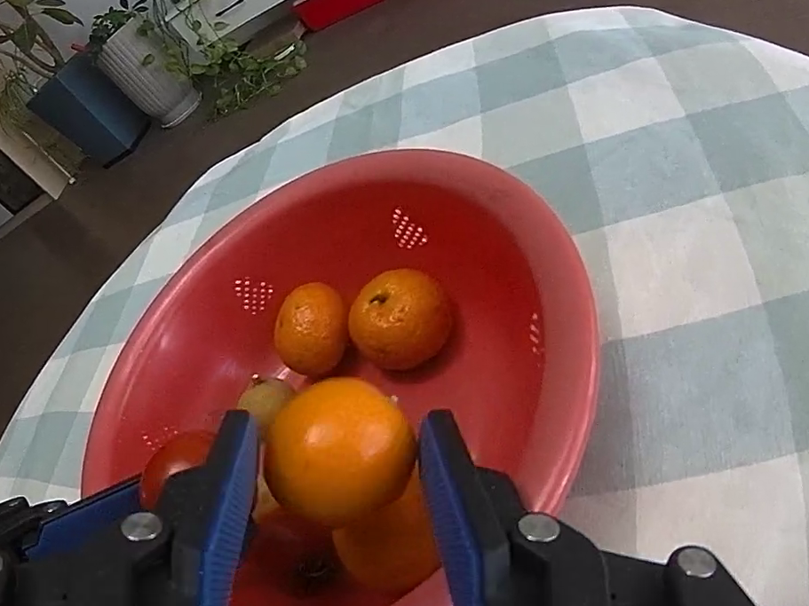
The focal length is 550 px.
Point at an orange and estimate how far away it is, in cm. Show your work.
Location: (339, 454)
Edge pixels: (268, 485), (404, 417)
Size in pixels = sqrt((404 - 268)^2 + (485 - 417)^2) = 152 px
True size ≈ 3.5 cm
Depth = focal length * true size / size in pixels = 550 * 3.5 / 152 = 12.7 cm
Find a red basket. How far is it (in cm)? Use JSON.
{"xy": [517, 374], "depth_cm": 17.3}
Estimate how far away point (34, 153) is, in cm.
273.2
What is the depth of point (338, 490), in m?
0.116
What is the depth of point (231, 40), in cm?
190.5
